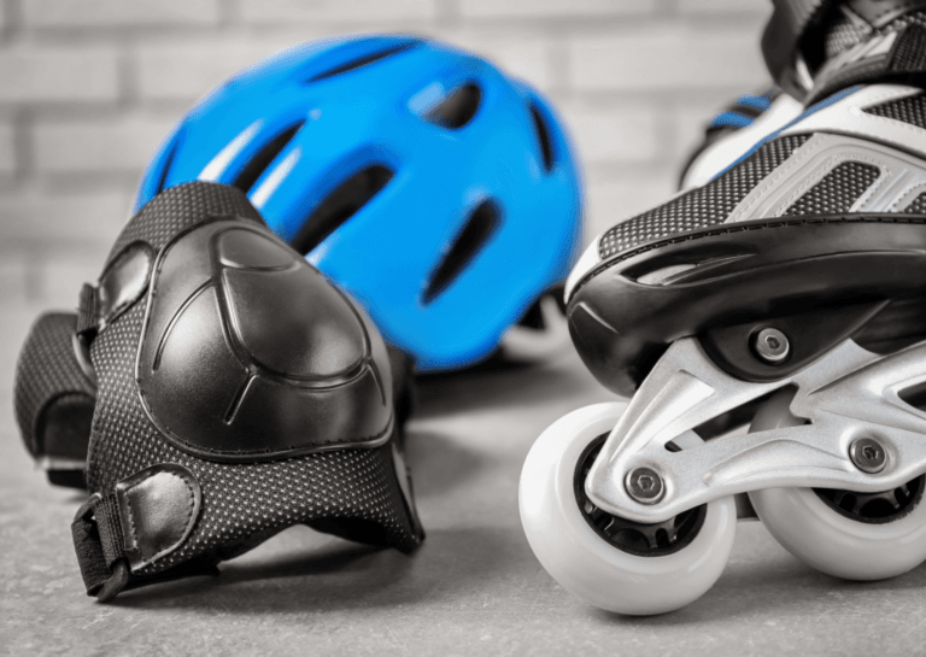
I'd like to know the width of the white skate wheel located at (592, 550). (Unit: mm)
72 millimeters.
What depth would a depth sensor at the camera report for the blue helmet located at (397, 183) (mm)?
730 millimeters.
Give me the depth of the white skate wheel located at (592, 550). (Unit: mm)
457 millimeters.
